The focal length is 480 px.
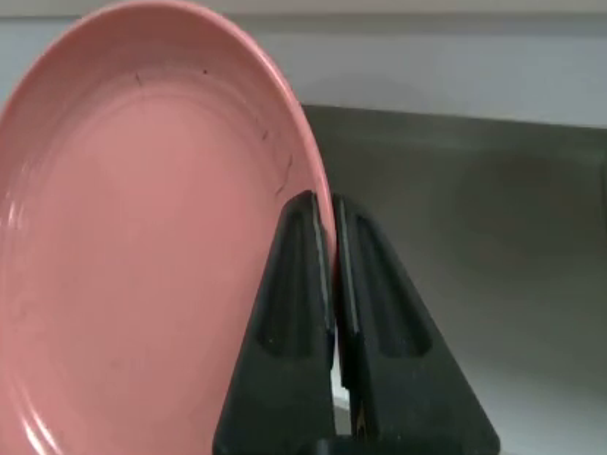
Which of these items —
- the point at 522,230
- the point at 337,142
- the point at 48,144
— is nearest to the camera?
the point at 48,144

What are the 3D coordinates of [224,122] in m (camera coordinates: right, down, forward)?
(-0.025, -0.033, 0.149)

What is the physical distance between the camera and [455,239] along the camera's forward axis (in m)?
0.601

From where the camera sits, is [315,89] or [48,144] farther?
[315,89]

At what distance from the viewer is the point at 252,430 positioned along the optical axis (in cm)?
6.9

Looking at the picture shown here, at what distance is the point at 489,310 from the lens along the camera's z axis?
506 mm

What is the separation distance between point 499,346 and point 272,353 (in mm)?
446

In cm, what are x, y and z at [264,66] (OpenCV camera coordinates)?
(-1.0, -4.2, 12.3)

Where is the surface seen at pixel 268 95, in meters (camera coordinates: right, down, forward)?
(-0.010, -0.037, 0.134)

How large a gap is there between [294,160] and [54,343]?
0.406 feet

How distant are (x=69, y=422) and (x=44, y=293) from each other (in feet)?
0.164

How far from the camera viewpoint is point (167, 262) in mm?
160

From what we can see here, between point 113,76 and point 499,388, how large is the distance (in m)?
0.411

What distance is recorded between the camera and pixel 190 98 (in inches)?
6.15

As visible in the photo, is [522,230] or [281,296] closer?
[281,296]

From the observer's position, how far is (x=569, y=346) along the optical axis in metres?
0.464

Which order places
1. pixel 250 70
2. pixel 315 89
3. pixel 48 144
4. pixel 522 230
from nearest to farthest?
pixel 250 70 < pixel 48 144 < pixel 315 89 < pixel 522 230

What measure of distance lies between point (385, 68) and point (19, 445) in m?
0.220

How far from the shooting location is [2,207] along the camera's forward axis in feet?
0.625

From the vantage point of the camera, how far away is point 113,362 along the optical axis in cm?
16.7

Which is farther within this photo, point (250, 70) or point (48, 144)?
point (48, 144)

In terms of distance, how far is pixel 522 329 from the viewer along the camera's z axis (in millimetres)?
484

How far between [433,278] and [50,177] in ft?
1.470
